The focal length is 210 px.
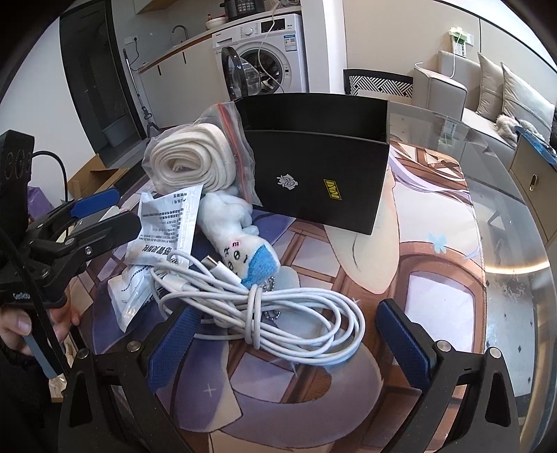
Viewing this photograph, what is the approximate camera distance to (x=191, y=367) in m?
0.104

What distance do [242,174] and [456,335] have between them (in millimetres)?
179

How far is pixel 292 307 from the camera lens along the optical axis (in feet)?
0.368

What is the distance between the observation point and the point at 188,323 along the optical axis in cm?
9.3

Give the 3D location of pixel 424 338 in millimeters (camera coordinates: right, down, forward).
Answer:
(57, 41, 69)

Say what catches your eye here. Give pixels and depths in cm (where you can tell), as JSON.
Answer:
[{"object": "plush toy", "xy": [240, 240], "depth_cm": 12.7}, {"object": "black box", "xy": [320, 195], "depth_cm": 14.5}, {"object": "coiled white cable", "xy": [254, 316]}, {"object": "printed anime mat", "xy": [435, 265], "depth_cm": 12.8}]

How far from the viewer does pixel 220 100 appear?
4.511ft

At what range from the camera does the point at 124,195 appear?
255 mm

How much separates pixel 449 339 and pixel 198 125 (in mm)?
217

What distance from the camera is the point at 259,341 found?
0.095 m

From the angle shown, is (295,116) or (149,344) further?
(295,116)

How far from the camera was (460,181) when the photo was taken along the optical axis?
18.5 cm

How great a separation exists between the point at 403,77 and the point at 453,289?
170.9cm

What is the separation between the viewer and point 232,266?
0.405 ft

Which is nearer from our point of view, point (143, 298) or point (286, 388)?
point (286, 388)

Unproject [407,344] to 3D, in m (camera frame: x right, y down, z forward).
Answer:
(0.051, 0.044, 0.074)

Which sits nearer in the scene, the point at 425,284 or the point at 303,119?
the point at 425,284

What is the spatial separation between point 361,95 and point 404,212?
1.670 metres
